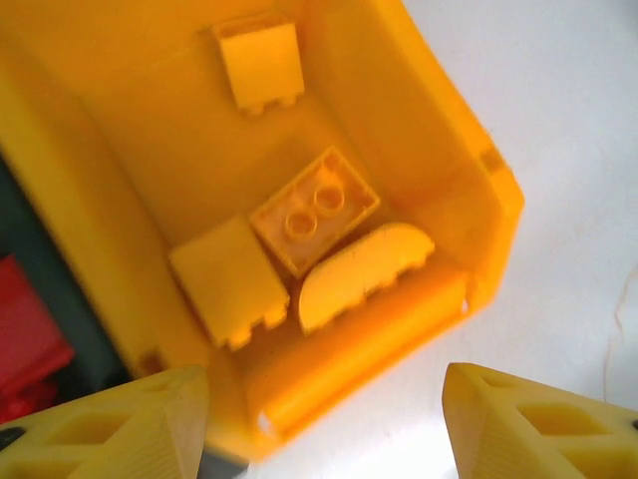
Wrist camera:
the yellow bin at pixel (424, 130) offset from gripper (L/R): 3.4 cm to the right
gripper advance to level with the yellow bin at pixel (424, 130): 6.8 cm
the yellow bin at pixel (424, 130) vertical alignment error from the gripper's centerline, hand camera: 4.7 cm up
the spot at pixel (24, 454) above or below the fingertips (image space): below
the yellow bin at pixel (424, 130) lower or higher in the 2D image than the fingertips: higher
